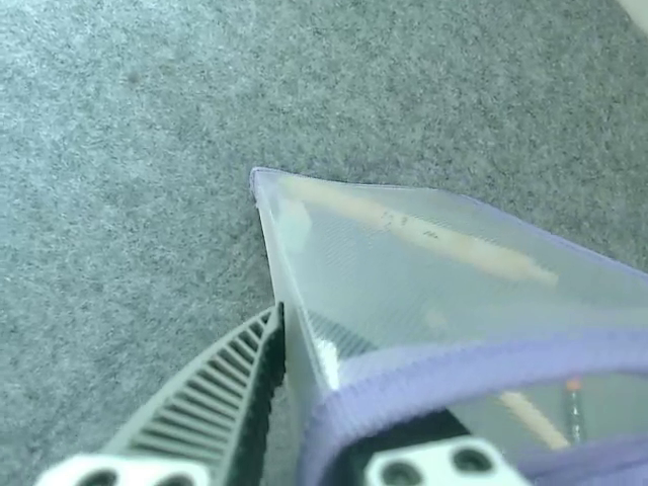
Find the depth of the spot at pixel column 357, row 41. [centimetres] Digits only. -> 29.8
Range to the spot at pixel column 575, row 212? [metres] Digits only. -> 0.334
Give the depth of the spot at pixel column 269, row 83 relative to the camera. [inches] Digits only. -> 11.0
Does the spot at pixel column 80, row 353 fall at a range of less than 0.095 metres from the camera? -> No
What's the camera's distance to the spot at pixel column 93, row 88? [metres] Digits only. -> 0.250
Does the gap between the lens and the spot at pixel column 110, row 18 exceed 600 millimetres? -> No
